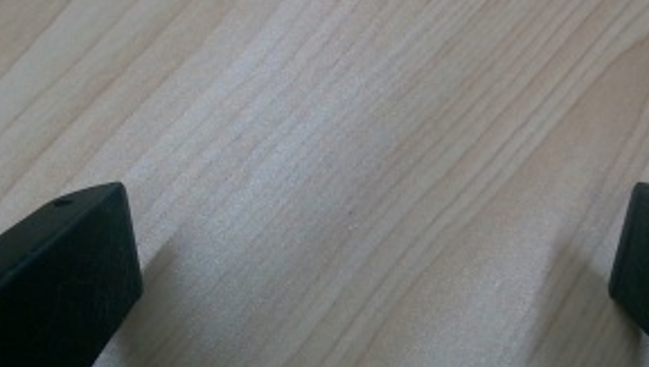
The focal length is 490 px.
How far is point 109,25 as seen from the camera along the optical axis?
4.88 inches

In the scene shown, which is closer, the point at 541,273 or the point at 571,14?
the point at 541,273

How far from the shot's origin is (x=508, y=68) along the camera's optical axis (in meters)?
0.116

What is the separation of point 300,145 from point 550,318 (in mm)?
62

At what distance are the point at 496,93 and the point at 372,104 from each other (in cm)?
2.9

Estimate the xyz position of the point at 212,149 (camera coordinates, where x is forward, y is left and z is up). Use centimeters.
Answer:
(10.8, 2.4, 0.7)

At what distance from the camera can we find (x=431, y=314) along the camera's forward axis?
0.301 feet

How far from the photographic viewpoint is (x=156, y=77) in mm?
117

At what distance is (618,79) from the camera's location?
0.374 ft

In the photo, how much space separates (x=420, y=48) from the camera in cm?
11.9

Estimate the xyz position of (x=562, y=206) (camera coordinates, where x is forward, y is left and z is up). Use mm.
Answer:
(101, -50, -5)

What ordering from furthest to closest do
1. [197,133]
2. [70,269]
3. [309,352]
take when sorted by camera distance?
[197,133]
[309,352]
[70,269]

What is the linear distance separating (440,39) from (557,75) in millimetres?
29

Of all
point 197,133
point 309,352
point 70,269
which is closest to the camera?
point 70,269

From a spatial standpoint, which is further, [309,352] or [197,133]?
[197,133]

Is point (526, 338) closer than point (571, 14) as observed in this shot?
Yes

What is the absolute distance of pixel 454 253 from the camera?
0.097 m

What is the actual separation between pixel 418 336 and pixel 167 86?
0.257 feet

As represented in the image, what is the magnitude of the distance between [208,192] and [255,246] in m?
0.016

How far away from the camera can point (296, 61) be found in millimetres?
118

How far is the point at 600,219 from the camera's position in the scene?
9.9cm

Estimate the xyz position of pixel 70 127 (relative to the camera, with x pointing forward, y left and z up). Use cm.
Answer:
(11.1, 5.6, 1.2)

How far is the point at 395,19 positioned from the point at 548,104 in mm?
42
